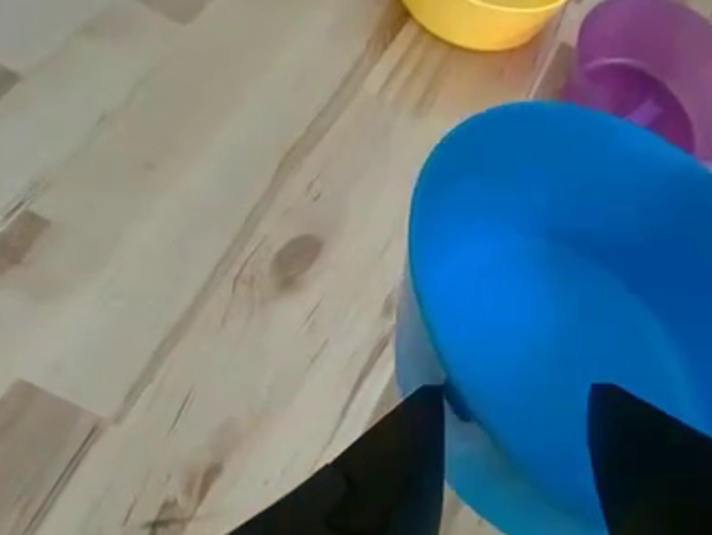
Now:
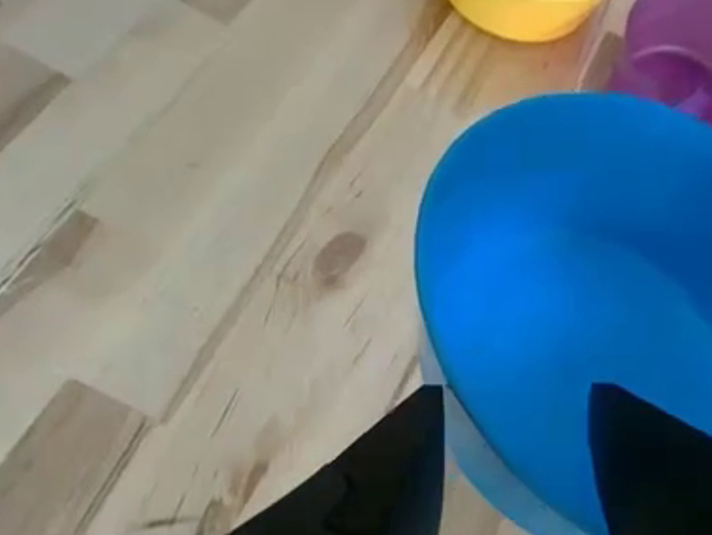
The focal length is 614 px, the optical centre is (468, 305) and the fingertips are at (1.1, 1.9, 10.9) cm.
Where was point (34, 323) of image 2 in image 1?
out of view
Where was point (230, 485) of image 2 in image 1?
[184, 486]
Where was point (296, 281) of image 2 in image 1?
[252, 283]
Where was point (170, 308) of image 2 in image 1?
[123, 309]
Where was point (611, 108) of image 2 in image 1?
[576, 119]
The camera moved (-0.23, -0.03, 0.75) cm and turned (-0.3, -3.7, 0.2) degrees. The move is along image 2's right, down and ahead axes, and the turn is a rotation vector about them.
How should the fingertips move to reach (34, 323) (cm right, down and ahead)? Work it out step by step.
In image 1: out of view, so can't triangulate
Depth by eye ≈ 25.2 cm
Right of the camera ≈ -18.0 cm
Down from the camera ≈ 0.7 cm
Offset = (right, down, depth) - fingertips = (-18.0, 0.7, 25.2) - (1.1, 1.9, 10.9) = (-19.1, -1.2, 14.3) cm
Between the fingers? no
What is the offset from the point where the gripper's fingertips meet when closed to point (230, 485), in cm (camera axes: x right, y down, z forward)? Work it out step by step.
In image 1: (184, 486)
Lens distortion: small
Corrected for the turn = (184, 486) rotated by (0.3, 3.7, -0.2) degrees = (232, 479)
Parallax in y = 479 - 485 = -6 px, too small to triangulate
Depth by eye ≈ 24.7 cm
Right of the camera = (x - centre x) * depth / focal length = (230 - 468) * 24.7 / 614 = -9.6 cm
Down from the camera = (y - centre y) * depth / focal length = (485 - 305) * 24.7 / 614 = 7.2 cm
Offset = (right, down, depth) - fingertips = (-9.6, 7.2, 24.7) - (1.1, 1.9, 10.9) = (-10.7, 5.3, 13.8) cm
Between the fingers? no
